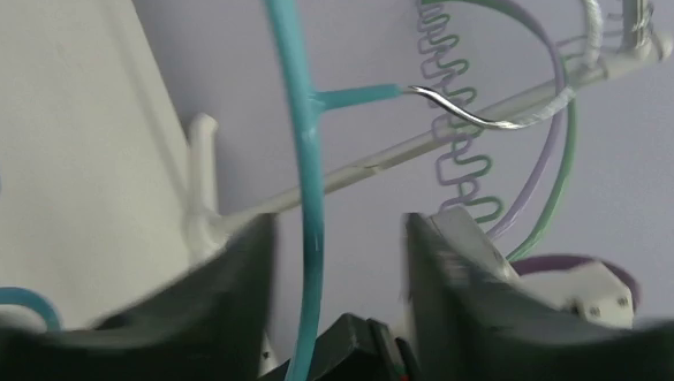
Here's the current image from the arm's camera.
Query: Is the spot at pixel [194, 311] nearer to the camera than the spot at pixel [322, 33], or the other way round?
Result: the spot at pixel [194, 311]
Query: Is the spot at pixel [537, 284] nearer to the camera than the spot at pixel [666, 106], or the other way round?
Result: the spot at pixel [537, 284]
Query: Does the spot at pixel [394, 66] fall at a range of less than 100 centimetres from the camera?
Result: yes
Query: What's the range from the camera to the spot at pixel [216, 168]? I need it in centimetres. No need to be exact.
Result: 75 centimetres
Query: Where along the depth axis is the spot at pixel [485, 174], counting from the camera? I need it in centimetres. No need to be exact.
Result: 66 centimetres
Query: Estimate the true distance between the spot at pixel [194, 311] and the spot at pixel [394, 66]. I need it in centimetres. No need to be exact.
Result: 63 centimetres
